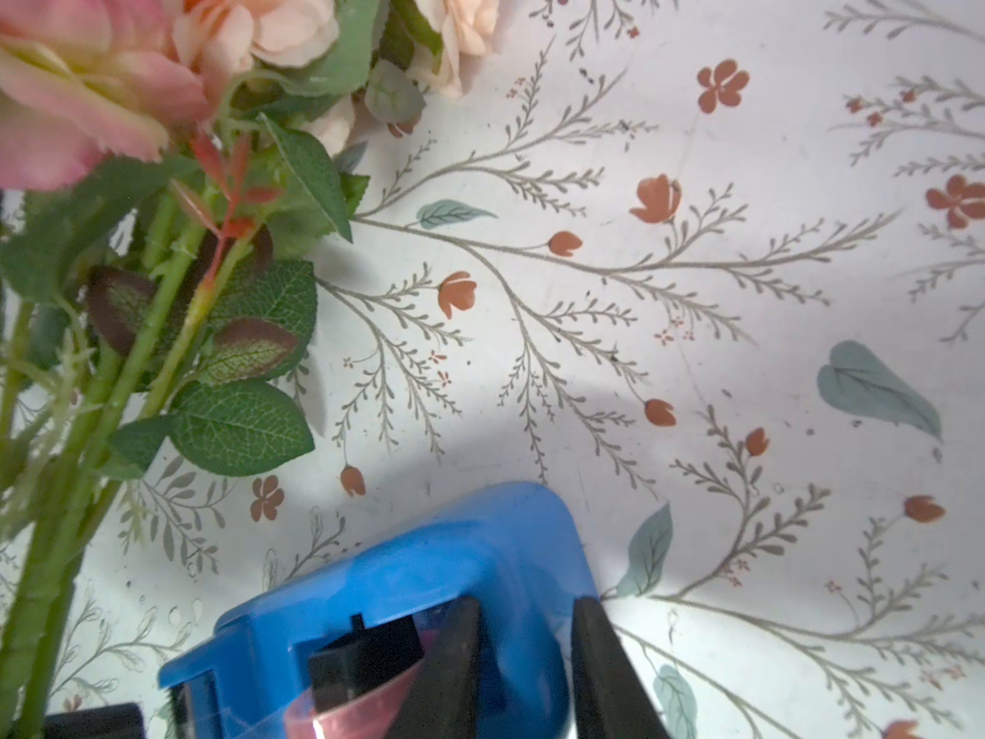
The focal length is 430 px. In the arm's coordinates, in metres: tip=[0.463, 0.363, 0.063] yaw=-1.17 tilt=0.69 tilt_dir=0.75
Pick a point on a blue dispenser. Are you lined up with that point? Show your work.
Blue dispenser: pixel (500, 550)
Going straight down, the gripper lands at: (530, 624)
Offset right in the image: about -0.006 m
Offset up in the image: about 0.014 m
Image right, in the arm's axes = (cos(yaw), sin(yaw)) = (cos(-1.17), sin(-1.17)) = (0.390, -0.921)
Image up, in the arm's axes = (-sin(yaw), cos(yaw)) = (0.921, 0.390)
Move = offset right * image right + offset up * image up = -0.006 * (0.390, -0.921) + 0.014 * (0.921, 0.390) = (0.011, 0.011) m
Target = tip + move = (0.463, 0.363) + (0.011, 0.011) = (0.474, 0.374) m
Length of the move = sqrt(0.011^2 + 0.011^2) = 0.016 m
Lined up (within 0.02 m)? 0.016 < 0.02, so yes
